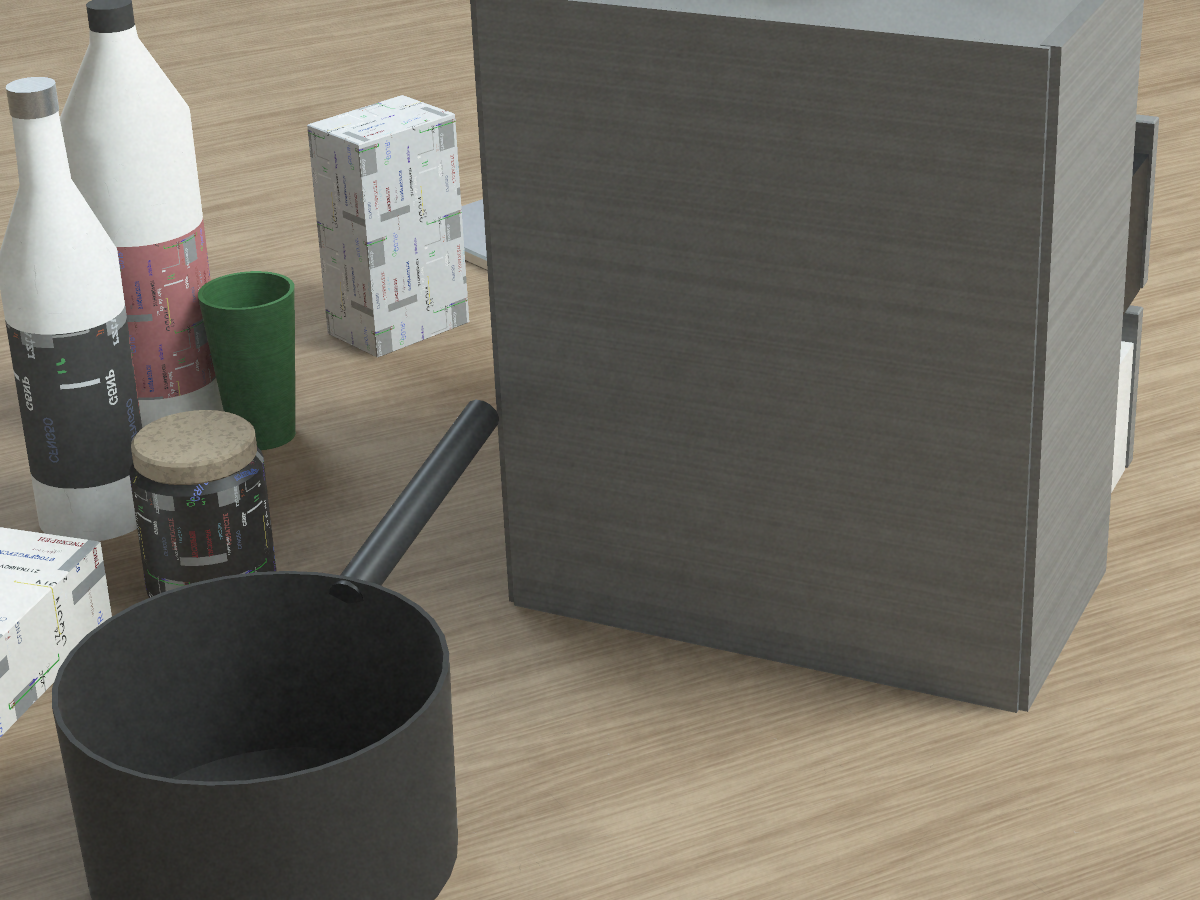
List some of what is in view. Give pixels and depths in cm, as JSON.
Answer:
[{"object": "bottle", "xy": [66, 334], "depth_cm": 151.6}, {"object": "jar", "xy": [200, 499], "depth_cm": 144.8}]

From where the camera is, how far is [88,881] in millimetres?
1235

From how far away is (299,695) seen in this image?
1339mm

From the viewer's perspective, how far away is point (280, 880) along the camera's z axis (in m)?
1.161

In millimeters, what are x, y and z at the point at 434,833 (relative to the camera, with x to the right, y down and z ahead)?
(-84, 194, 1217)

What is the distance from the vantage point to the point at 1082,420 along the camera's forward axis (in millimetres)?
1368

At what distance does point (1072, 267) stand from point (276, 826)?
0.510 meters

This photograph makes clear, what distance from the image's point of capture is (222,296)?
1686mm

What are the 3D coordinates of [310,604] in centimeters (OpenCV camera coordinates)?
(-15.8, 8.4, 131.2)

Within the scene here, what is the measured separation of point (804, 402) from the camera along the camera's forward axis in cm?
133.5

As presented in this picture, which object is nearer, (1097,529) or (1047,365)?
(1047,365)

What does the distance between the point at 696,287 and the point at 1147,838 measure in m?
0.381

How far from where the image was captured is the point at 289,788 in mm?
1137

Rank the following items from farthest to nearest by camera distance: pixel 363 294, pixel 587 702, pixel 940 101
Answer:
pixel 363 294 → pixel 587 702 → pixel 940 101

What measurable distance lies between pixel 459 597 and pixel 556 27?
1.258 feet

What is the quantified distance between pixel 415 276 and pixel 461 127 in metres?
0.486

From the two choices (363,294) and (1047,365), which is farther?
(363,294)

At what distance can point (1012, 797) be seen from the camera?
4.240 ft
